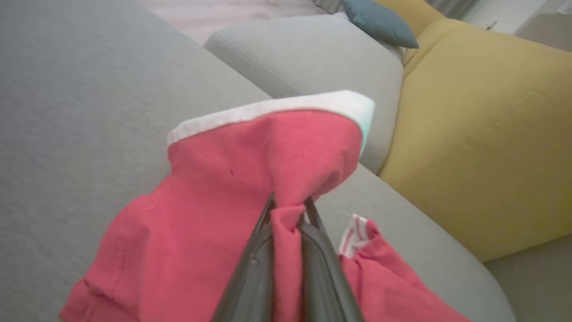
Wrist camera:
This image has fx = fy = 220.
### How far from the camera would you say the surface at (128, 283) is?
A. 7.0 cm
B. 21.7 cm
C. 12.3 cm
C

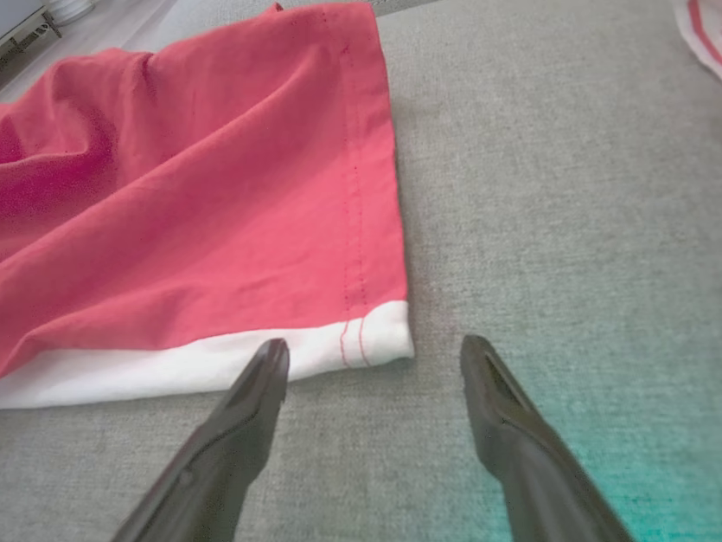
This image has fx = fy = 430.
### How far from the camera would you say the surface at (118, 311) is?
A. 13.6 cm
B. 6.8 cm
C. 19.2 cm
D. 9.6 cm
A

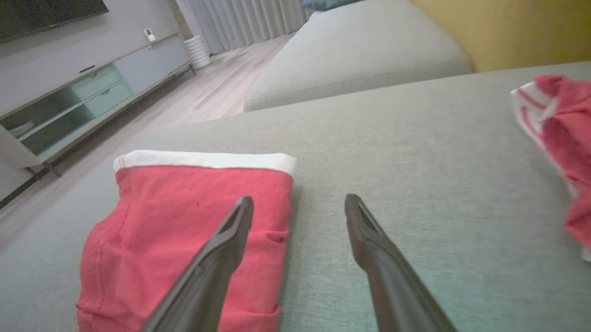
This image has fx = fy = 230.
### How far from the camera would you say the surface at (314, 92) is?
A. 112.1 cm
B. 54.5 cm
B

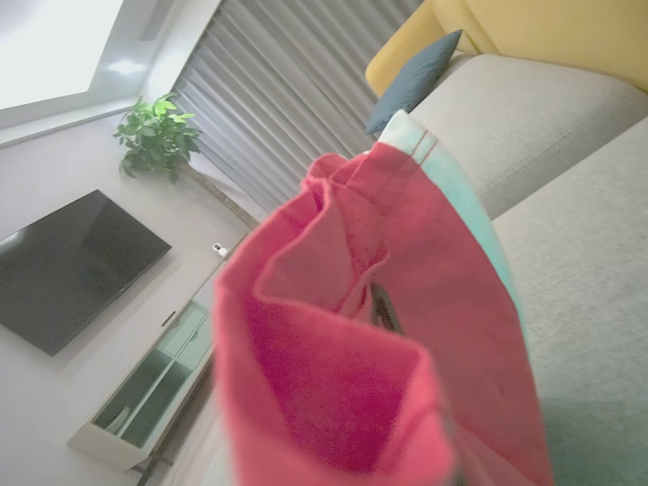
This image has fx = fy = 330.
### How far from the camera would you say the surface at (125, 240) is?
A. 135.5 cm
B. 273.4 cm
B

